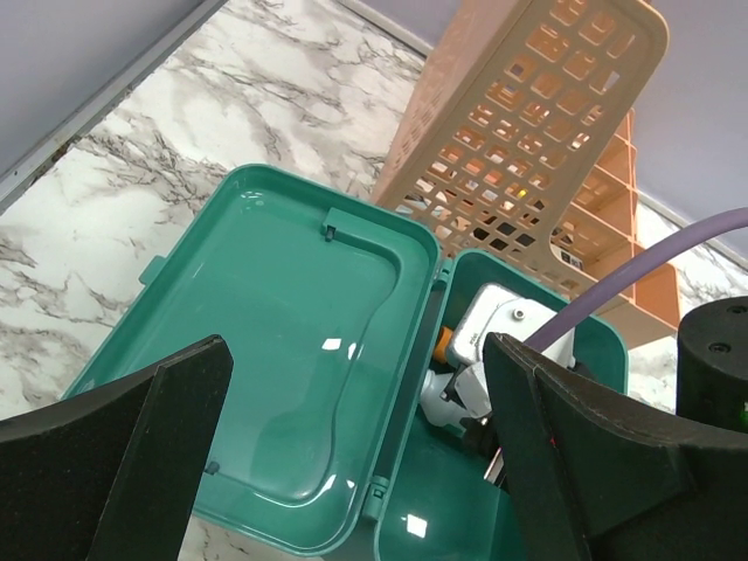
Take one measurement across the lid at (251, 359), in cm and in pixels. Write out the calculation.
Real size ≈ 21.0 cm
Edges: (195, 509), (318, 186)
Apparent size = √((318 − 195)² + (509 − 186)²) = 346 px
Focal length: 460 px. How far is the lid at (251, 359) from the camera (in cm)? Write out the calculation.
Depth = focal length × real size / apparent size = 460 × 21.0 / 346 = 27.9 cm
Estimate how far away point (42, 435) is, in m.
0.069
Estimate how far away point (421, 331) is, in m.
0.295
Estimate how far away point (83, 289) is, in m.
0.325
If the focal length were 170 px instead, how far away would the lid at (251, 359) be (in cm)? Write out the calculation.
Depth = focal length × real size / apparent size = 170 × 21.0 / 346 = 10.3 cm
